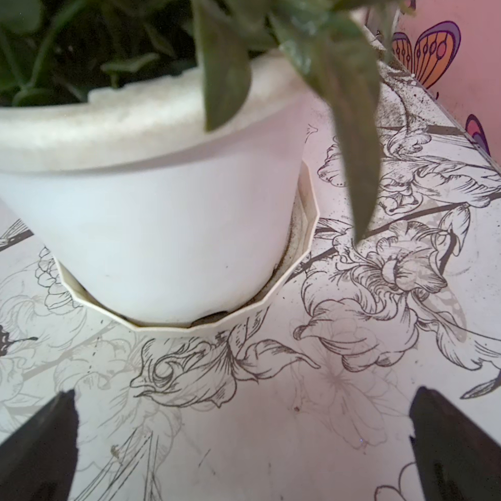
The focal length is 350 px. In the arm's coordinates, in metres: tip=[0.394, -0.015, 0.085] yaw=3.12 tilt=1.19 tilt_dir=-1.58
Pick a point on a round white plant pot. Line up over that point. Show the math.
Round white plant pot: at (158, 205)
Spot straight below the gripper: (249, 462)
Gap right in the picture ~ -0.025 m
Gap up in the picture ~ 0.042 m
Picture right, in the arm's axes = (cos(yaw), sin(yaw)) = (cos(3.12), sin(3.12)) = (-1.000, 0.022)
Picture up, in the arm's axes = (-sin(yaw), cos(yaw)) = (-0.022, -1.000)
Move = gap right * picture right + gap up * picture up = -0.025 * (-1.000, 0.022) + 0.042 * (-0.022, -1.000) = (0.024, -0.043) m
Goal = tip + move = (0.394, -0.015) + (0.024, -0.043) = (0.418, -0.058) m
Distance to move = sqrt(0.024**2 + (-0.043)**2) = 0.049 m
Lined up before the move (within 0.02 m)? 0.049 >= 0.02, so no
